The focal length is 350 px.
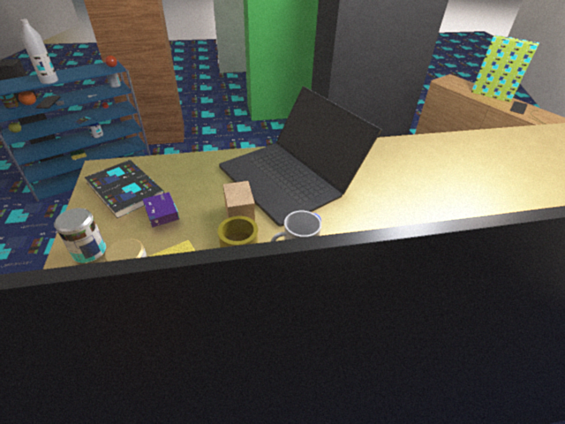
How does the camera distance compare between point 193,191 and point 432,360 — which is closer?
point 432,360

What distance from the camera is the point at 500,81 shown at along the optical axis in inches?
75.44

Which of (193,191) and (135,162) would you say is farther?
(135,162)

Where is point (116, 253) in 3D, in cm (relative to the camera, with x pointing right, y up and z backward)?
(-37.4, -9.2, -79.0)

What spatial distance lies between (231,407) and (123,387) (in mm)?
220

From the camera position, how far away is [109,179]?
1.01m

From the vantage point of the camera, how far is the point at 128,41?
2294 millimetres

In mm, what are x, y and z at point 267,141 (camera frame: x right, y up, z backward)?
(-120, 577, -2890)

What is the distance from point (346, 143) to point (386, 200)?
19.8cm

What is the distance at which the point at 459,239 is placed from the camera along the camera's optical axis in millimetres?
434

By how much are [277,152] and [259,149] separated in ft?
0.20

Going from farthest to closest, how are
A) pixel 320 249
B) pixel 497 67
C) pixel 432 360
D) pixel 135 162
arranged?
pixel 497 67 > pixel 135 162 > pixel 432 360 > pixel 320 249

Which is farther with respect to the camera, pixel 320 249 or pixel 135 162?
pixel 135 162

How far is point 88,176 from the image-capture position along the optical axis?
102.1cm

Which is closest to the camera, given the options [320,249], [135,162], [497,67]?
[320,249]

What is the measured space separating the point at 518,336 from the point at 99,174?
1.11 metres

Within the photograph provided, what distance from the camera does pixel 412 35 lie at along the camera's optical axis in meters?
2.02

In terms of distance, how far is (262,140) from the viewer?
9.541 feet

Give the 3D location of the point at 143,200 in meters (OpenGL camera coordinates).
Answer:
(-0.369, 0.029, -0.933)

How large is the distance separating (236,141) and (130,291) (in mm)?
2589

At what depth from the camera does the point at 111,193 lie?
37.98 inches

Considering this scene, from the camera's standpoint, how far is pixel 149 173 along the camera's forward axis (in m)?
1.07

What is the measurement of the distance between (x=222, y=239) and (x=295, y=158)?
438mm
